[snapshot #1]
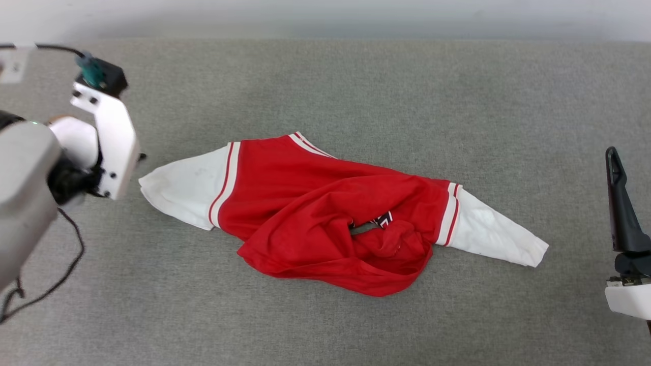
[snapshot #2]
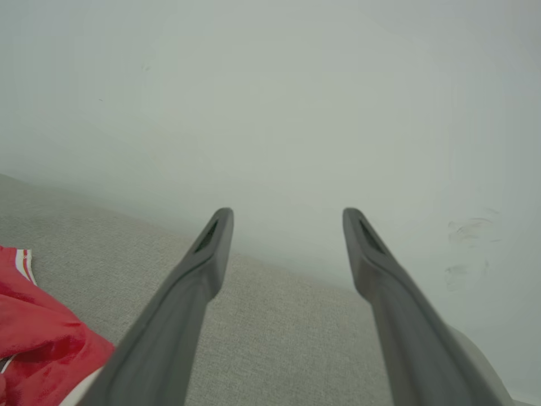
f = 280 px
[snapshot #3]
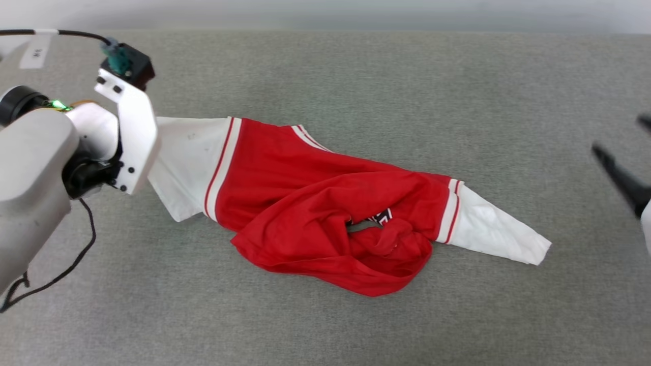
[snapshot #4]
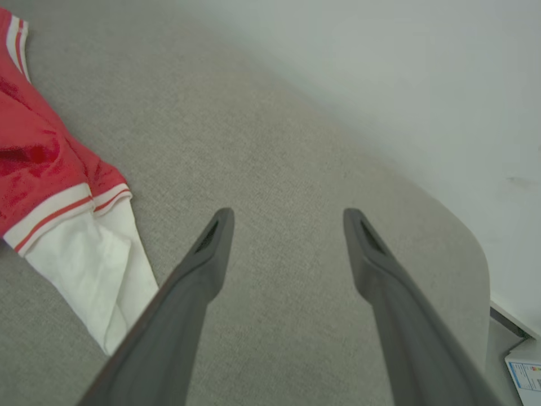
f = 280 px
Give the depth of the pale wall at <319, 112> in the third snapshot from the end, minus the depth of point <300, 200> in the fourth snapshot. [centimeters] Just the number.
22.2

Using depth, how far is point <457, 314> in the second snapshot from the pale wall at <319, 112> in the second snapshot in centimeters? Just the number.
54.5

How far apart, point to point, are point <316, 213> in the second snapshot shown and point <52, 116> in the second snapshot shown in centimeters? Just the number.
66.4

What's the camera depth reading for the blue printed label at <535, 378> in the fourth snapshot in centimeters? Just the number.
65.2

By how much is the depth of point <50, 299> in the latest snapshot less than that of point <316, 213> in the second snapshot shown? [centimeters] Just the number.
38.6

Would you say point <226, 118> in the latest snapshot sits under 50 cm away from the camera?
Yes.

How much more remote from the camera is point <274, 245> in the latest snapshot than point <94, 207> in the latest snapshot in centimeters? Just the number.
5.2

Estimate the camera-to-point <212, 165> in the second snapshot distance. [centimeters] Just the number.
60.6

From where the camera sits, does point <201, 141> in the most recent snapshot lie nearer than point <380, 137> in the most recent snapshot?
Yes.

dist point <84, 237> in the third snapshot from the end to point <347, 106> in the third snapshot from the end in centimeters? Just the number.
48.7

